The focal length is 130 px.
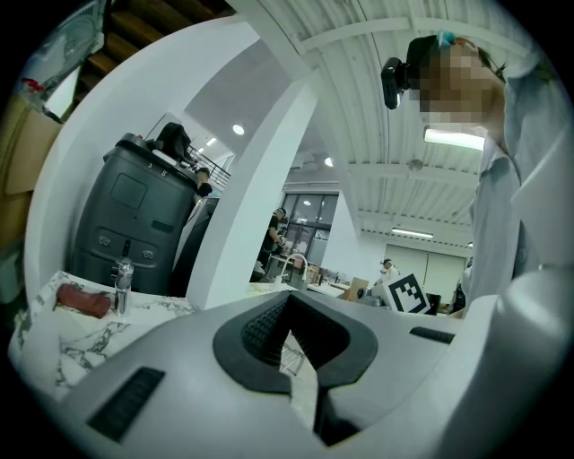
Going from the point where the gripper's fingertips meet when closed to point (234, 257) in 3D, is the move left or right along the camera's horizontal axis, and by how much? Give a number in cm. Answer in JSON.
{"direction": "left", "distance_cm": 24.5}

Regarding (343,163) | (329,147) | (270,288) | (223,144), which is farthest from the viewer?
(223,144)

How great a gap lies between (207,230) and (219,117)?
19.361 feet

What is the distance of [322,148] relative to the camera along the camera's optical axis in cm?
472.2

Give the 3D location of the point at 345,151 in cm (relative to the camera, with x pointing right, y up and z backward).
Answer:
(94.3, 124.1, -192.8)

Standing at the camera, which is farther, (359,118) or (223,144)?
(223,144)

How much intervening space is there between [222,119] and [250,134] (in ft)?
4.124

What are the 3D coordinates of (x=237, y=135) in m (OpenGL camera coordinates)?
(-2.153, 3.944, -4.976)

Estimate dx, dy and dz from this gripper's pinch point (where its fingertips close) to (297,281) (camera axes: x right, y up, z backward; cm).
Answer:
(29.3, -161.7, -386.0)

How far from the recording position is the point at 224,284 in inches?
21.55

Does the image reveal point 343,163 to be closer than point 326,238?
Yes

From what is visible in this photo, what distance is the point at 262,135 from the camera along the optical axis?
2.362ft

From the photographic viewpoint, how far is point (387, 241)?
449.7 cm

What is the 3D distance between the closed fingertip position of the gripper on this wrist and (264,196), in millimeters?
605

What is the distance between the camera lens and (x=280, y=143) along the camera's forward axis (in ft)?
2.267

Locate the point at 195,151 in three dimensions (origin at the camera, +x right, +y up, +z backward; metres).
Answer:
(-3.800, 3.149, -4.580)

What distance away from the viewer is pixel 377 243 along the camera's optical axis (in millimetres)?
4665

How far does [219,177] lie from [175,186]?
5.861 m

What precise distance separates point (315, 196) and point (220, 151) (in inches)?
200.80

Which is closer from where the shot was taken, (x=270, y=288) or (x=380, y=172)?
(x=270, y=288)

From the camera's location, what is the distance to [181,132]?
548 mm

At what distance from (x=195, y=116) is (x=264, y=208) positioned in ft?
21.634

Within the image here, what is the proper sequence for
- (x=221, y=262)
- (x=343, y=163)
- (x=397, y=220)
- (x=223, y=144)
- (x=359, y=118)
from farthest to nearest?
(x=223, y=144)
(x=397, y=220)
(x=343, y=163)
(x=359, y=118)
(x=221, y=262)

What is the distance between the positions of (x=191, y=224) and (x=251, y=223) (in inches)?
31.60

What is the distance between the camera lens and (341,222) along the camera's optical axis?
5.452 m

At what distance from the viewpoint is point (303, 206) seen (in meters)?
6.691

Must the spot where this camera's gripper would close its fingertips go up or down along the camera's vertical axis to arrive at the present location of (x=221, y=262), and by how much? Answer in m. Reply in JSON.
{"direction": "down", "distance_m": 0.093}
